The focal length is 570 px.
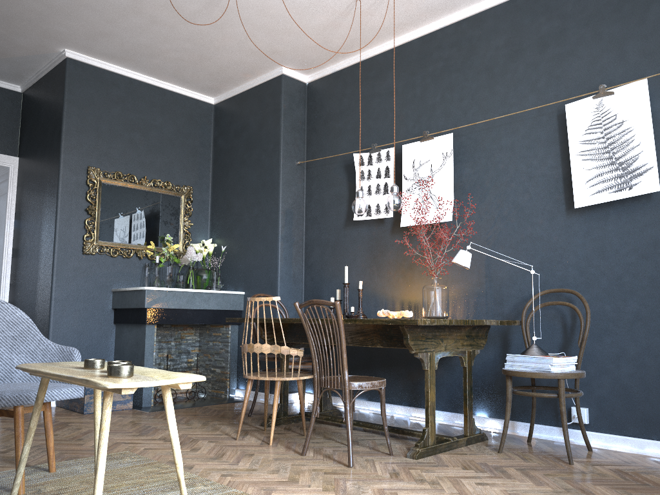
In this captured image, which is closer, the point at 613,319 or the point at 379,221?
the point at 613,319

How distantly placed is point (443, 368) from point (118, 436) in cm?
221

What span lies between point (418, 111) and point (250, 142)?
1.77 metres

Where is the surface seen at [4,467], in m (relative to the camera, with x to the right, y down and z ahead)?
(-1.55, 1.00, 2.72)

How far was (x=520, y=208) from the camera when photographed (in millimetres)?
3794

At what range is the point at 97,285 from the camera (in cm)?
497

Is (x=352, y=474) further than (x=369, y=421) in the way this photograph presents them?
No

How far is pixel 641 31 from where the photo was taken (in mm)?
3355

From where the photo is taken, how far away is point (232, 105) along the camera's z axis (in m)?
5.74

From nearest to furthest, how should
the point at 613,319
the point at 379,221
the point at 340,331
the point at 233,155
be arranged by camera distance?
the point at 340,331
the point at 613,319
the point at 379,221
the point at 233,155

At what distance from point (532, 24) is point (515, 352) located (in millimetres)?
2197

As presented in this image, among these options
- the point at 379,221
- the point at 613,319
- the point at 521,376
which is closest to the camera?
the point at 521,376

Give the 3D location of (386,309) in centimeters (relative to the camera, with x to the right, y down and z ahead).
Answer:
(45, 41, 451)

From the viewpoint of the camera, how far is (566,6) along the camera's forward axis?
3693mm

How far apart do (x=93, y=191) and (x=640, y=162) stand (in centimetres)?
418

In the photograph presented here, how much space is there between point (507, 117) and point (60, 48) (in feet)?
12.3

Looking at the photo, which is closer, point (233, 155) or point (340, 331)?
point (340, 331)

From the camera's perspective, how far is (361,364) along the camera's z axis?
464cm

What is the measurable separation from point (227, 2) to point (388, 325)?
2.65 m

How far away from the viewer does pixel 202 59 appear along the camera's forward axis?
5063mm

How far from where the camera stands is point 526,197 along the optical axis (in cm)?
377

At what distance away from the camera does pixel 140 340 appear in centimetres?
473

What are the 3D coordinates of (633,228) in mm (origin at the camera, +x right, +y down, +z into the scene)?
(1748, -162, 3294)
